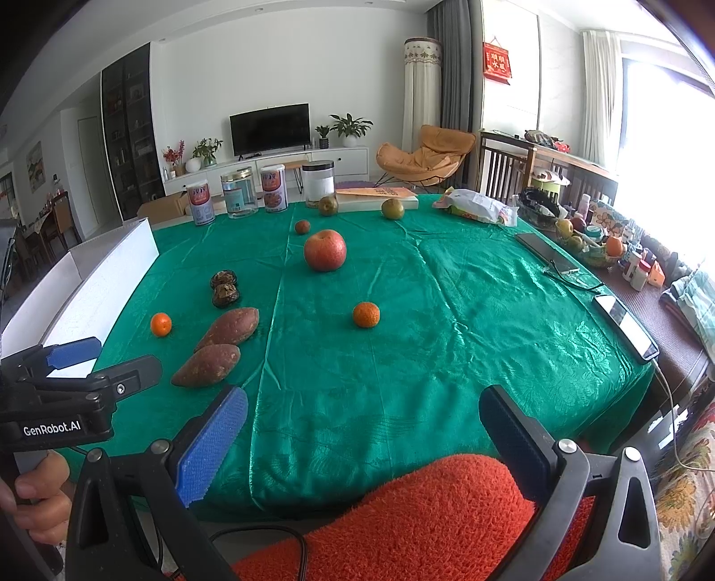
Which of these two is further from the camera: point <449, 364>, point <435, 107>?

point <435, 107>

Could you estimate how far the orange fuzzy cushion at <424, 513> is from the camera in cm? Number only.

13

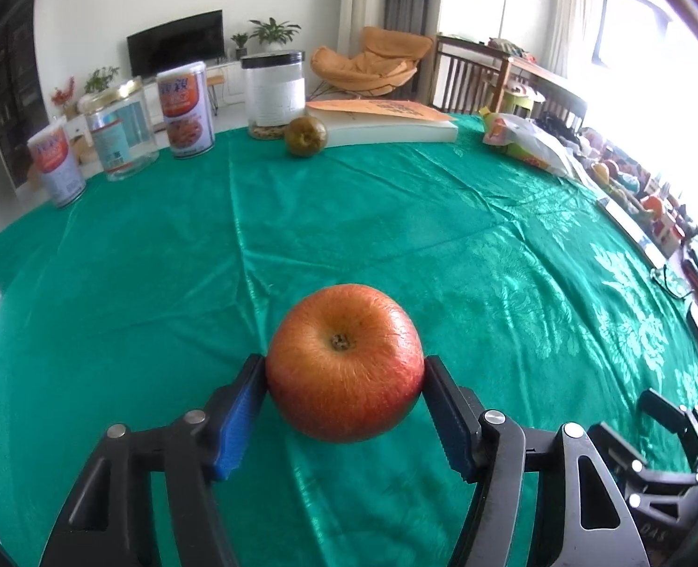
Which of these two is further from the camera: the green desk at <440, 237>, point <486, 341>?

green desk at <440, 237>

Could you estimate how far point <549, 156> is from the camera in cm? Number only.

33

